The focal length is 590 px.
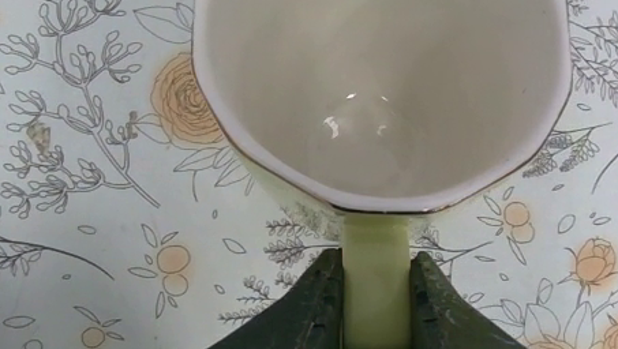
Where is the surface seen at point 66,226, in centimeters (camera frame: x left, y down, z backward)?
(9.4, 2.1, -24.3)

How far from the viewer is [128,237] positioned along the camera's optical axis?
0.790ft

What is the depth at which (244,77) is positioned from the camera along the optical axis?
142 mm

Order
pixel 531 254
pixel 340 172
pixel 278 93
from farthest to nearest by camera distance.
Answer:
pixel 531 254 → pixel 340 172 → pixel 278 93

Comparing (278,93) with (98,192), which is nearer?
(278,93)

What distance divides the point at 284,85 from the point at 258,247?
9.2 centimetres

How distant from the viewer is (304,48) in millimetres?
161

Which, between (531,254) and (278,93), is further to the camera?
(531,254)

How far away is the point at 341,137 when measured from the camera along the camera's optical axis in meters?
0.199

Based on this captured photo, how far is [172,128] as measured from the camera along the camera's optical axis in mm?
244

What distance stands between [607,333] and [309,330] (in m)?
0.186

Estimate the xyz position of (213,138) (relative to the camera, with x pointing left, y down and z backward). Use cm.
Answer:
(3.7, -1.4, -24.3)

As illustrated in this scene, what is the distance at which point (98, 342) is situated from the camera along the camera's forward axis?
237 millimetres

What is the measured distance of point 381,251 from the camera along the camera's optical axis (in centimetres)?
12.7

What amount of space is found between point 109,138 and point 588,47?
202 millimetres

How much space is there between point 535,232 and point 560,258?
0.015 metres

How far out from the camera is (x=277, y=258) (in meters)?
0.236

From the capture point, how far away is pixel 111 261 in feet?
0.788

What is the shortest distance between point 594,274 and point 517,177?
0.051 metres

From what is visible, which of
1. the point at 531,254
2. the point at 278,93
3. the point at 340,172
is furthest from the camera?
the point at 531,254

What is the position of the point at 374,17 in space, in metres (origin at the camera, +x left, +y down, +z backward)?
(-0.018, -0.042, -0.158)

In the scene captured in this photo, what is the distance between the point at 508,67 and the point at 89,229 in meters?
0.176

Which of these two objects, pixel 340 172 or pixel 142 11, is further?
pixel 142 11
